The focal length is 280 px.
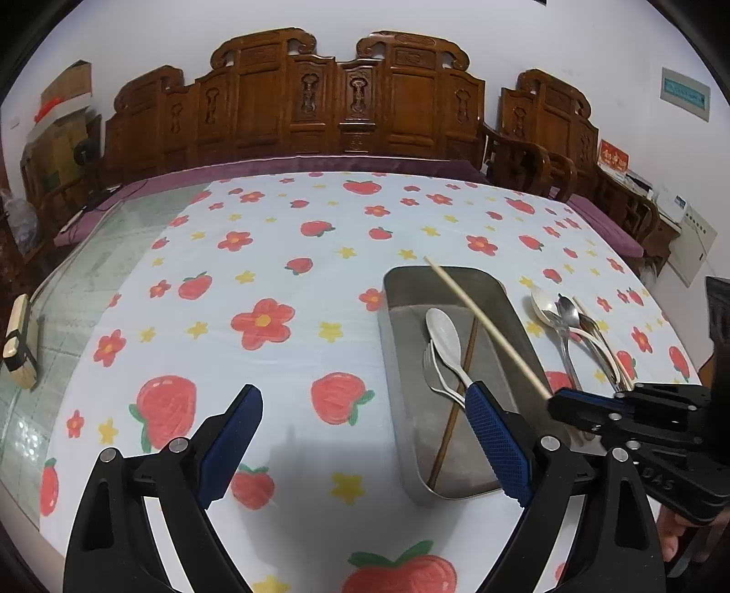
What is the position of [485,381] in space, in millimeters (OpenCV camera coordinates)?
(114, 67, 243)

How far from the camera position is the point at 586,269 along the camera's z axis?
40.4 cm

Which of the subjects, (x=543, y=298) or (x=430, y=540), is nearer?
(x=430, y=540)

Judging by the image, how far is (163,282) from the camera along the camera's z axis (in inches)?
12.53

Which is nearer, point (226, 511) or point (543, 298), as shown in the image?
point (226, 511)

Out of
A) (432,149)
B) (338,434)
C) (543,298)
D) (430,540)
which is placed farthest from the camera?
(432,149)

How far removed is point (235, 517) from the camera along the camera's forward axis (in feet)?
0.487

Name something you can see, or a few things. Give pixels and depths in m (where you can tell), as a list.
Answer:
- tablecloth (274, 274): 0.336 m
- dark chopstick (456, 406): 0.224 m
- grey metal tray (456, 274): 0.278 m
- fork (431, 372): 0.248 m
- white spoon (545, 304): 0.298 m
- light wooden chopstick (485, 322)

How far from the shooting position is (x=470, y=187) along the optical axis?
1.990 ft

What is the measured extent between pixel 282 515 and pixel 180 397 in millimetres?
142

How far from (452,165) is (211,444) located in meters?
1.286

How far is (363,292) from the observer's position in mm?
320

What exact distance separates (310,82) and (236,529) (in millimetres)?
1421

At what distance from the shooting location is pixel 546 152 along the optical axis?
2.118ft

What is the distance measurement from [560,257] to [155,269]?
68.7 cm

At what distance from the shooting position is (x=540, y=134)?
1.036m

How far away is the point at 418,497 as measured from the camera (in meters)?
0.155

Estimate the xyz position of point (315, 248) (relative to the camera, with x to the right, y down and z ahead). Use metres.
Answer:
(-0.069, -0.086, 0.379)
